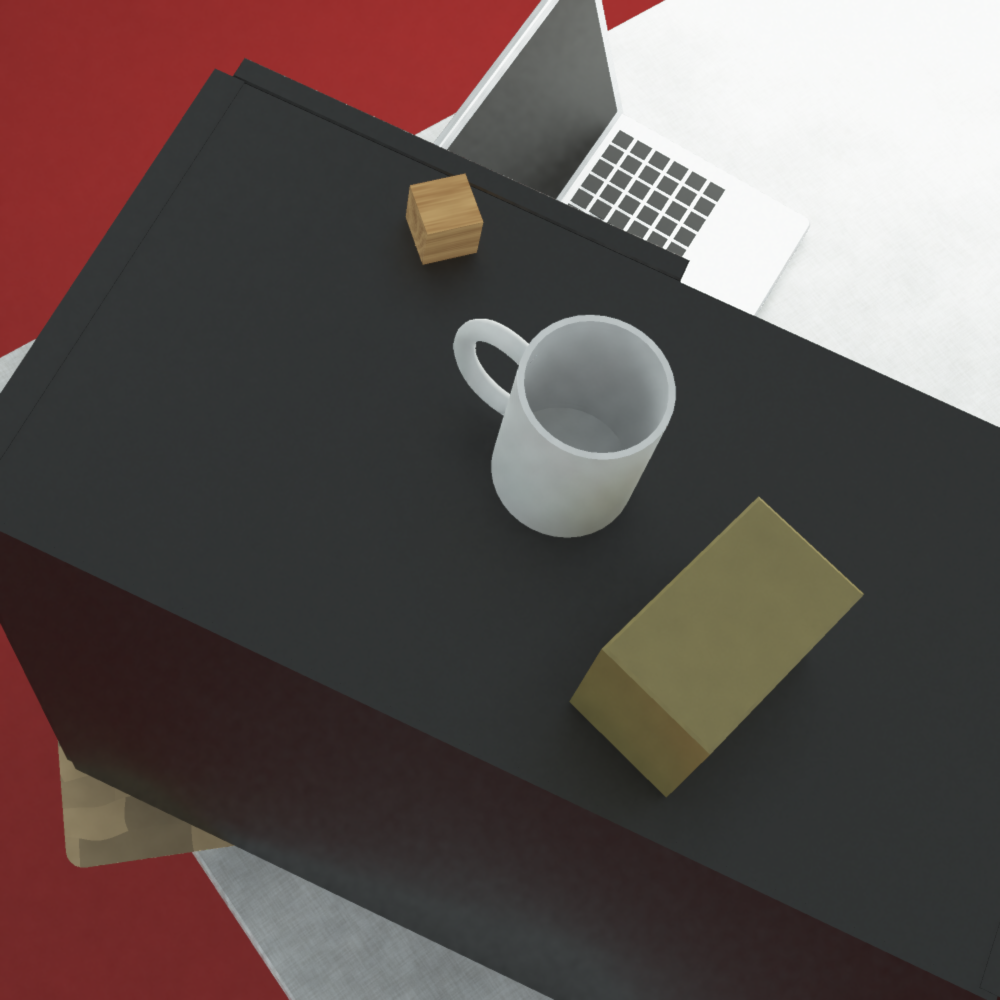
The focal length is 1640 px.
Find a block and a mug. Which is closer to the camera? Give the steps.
Block: pixel (712, 645), depth ≈ 67.8 cm
Mug: pixel (581, 406), depth ≈ 79.7 cm
Depths: 67.8 < 79.7
Closer: block
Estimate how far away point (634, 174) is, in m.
1.47
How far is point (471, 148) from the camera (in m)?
1.29
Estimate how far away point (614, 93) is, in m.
1.47
